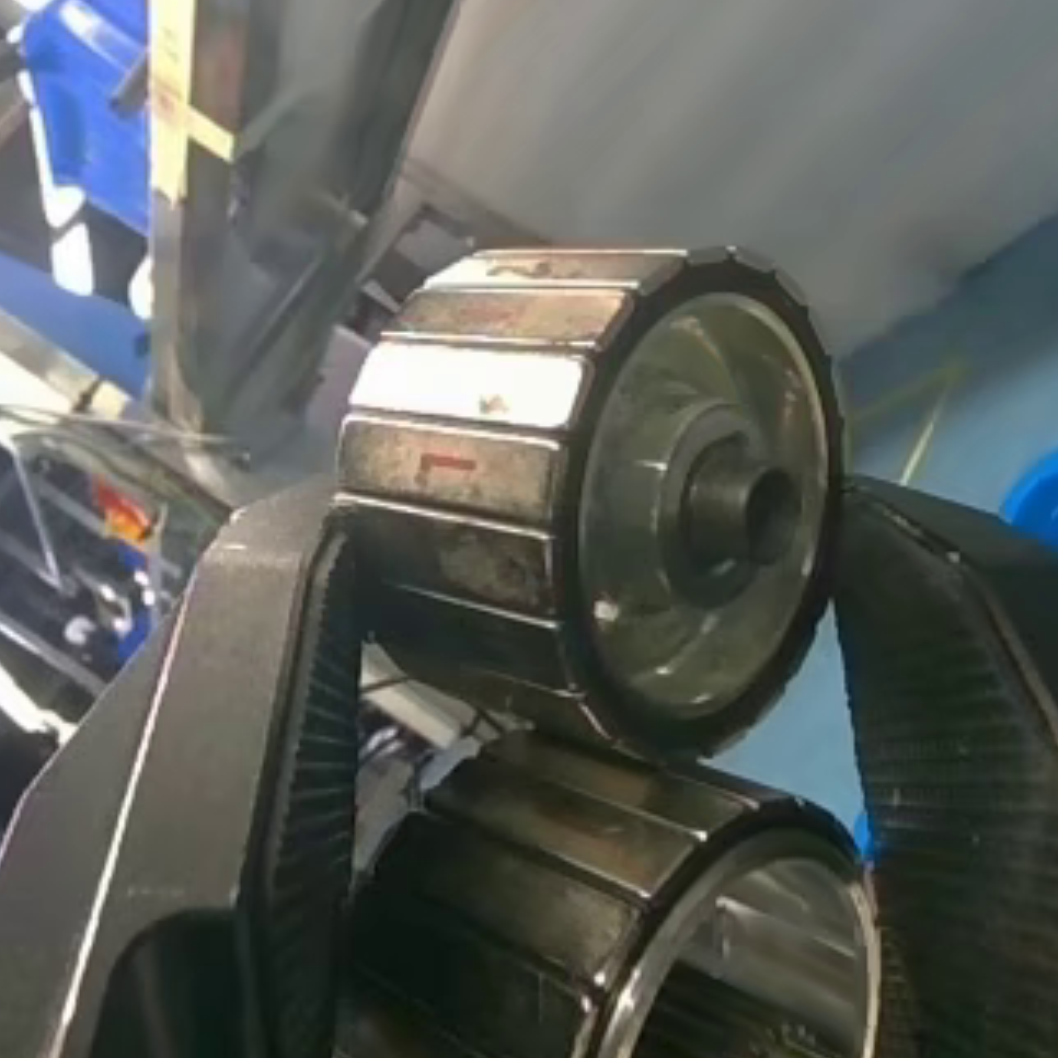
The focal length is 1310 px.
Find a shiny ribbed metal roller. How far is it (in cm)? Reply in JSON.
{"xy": [586, 481], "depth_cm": 8.4}
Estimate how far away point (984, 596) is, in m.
0.077
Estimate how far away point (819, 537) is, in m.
0.099
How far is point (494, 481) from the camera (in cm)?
8.5
